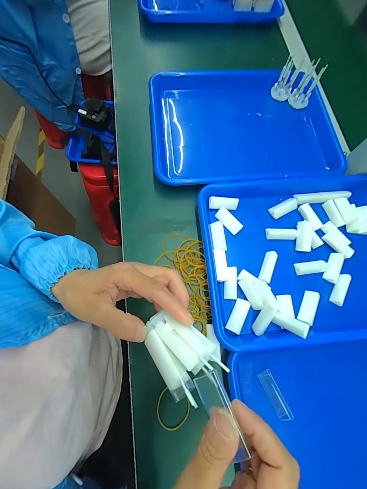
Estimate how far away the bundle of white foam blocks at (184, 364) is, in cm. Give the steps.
Edge pixels: (149, 320), (197, 407)
True span ≈ 8.3 cm
Span in the image = √((197 − 149)² + (407 − 320)²) = 99 px
Focal length ≈ 220 px
Depth = focal length × true span / span in the image = 220 × 8.3 / 99 = 18.4 cm
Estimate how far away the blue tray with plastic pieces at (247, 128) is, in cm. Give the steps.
Edge pixels: (151, 139), (334, 128)
True span ≈ 34.4 cm
Span in the image = √((334 − 151)² + (139 − 128)²) = 183 px
Depth = focal length × true span / span in the image = 220 × 34.4 / 183 = 41.4 cm
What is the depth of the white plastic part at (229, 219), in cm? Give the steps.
Edge pixels: (218, 210), (239, 231)
True span ≈ 4.8 cm
Span in the image = √((239 − 218)² + (231 − 210)²) = 30 px
Depth = focal length × true span / span in the image = 220 × 4.8 / 30 = 35.2 cm
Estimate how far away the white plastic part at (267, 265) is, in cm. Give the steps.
Edge pixels: (273, 250), (264, 281)
True span ≈ 4.8 cm
Span in the image = √((273 − 264)² + (281 − 250)²) = 32 px
Depth = focal length × true span / span in the image = 220 × 4.8 / 32 = 33.0 cm
